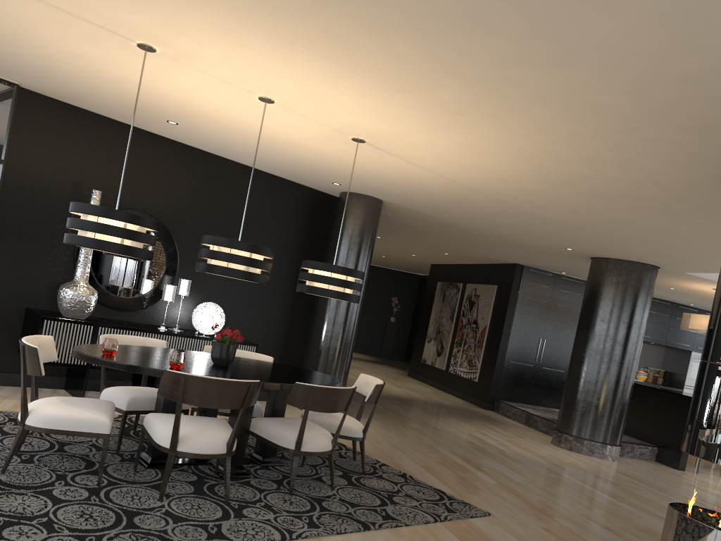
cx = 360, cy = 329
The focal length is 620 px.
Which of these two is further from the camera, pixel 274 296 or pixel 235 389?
pixel 274 296

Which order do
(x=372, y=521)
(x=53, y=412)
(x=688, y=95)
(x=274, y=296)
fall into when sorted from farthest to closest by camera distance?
1. (x=274, y=296)
2. (x=372, y=521)
3. (x=53, y=412)
4. (x=688, y=95)

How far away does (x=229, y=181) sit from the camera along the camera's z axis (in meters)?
7.05

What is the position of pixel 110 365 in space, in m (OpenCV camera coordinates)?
(-1.53, 0.22, 3.81)

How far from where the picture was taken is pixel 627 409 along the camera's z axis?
859cm

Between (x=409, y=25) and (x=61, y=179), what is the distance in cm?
430

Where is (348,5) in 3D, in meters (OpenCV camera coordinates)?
(-0.06, -1.49, 2.86)

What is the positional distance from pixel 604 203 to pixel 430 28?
326 centimetres

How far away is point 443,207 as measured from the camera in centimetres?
732

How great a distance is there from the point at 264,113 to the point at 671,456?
25.3 feet

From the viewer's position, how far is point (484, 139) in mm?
4440

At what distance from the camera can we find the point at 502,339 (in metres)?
11.4

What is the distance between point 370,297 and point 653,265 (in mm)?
11286

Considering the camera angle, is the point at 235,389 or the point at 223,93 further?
the point at 223,93

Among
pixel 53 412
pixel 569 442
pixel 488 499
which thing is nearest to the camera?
pixel 53 412

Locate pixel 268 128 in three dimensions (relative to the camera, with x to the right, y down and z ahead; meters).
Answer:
(-0.79, -1.73, 5.33)

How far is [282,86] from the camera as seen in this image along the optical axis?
13.6 ft

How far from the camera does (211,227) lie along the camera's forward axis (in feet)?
22.9

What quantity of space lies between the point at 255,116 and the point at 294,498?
301 centimetres

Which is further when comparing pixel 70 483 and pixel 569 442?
pixel 569 442

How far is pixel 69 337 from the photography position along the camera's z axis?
222 inches

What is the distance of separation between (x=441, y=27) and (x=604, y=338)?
21.6 feet

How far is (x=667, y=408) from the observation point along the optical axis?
925 centimetres
